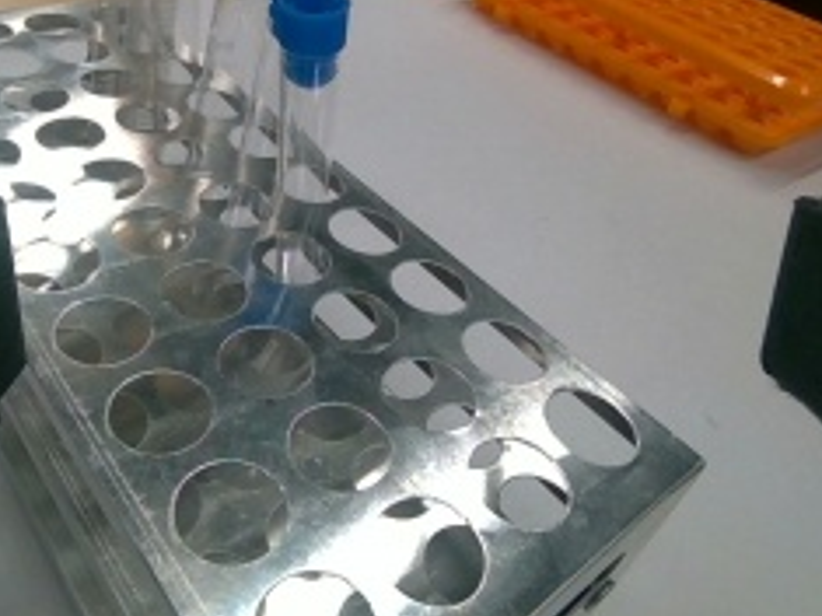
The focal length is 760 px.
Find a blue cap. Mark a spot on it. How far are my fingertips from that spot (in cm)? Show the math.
Where the fingertips would meet: at (378, 223), depth ≈ 11.2 cm
Blue cap: at (309, 8), depth ≈ 17.3 cm
Forward = object depth − fingertip depth = 17.3 − 11.2 = 6.1 cm
Right of the fingertips ≈ -1.0 cm
Down from the fingertips ≈ -4.8 cm
Total distance = √(forward² + right² + down²) = √(6.1² + (-1.0)² + (-4.8)²) = 7.8 cm
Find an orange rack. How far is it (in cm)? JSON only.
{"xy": [750, 71], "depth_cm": 39.5}
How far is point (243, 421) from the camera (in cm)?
14.2
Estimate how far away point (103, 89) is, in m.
0.230
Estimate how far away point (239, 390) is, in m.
0.148
